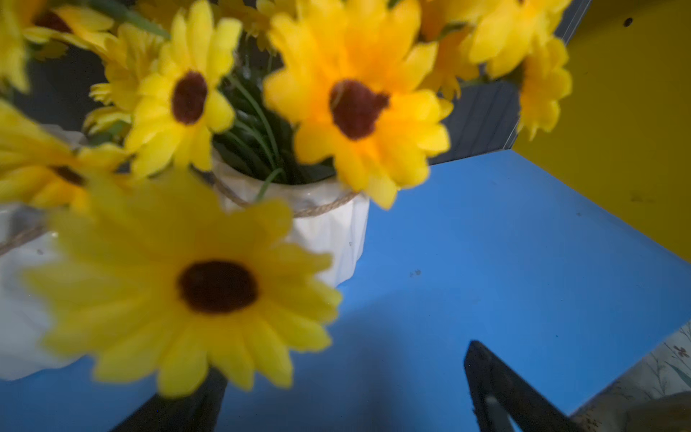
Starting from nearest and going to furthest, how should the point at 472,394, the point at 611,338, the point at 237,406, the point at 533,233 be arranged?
the point at 472,394
the point at 237,406
the point at 611,338
the point at 533,233

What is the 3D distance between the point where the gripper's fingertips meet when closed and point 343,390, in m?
0.041

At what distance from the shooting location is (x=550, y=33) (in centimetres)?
6.5

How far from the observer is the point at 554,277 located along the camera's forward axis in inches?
6.97

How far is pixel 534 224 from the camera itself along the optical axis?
0.215m

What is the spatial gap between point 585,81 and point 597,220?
12.6cm

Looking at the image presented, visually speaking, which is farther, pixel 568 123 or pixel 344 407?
pixel 568 123

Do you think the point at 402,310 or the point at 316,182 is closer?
the point at 316,182

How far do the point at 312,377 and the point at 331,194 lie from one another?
0.088 meters

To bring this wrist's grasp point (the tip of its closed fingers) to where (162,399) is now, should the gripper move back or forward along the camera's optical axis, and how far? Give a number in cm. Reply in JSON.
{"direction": "back", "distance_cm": 3.0}

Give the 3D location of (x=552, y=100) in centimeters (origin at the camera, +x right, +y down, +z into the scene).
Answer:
(6.1, -3.1, 7.1)

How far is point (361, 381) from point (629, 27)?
1.083ft

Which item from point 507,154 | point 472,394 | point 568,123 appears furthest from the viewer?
point 507,154

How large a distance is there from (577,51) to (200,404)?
37.5 cm

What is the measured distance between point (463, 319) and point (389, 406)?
6.7cm

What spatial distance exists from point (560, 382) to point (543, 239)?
11.0 cm

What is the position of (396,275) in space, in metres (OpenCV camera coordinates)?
(0.036, 0.039, 0.167)

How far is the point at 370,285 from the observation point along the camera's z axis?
0.161 meters

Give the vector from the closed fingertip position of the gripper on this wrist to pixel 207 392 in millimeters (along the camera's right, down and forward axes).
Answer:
(-47, 6, -13)

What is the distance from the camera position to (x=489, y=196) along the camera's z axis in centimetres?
23.6

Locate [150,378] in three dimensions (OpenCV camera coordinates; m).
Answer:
(-0.096, 0.075, 0.119)

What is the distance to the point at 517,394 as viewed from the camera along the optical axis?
0.220 feet

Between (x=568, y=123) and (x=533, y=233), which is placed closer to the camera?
(x=533, y=233)

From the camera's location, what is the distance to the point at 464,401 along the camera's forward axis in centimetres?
12.1

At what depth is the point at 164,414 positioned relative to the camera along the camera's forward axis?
63 millimetres

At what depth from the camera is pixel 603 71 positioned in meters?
0.220

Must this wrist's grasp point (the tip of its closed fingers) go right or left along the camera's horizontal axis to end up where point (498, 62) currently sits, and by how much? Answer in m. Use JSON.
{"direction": "right", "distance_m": 0.038}
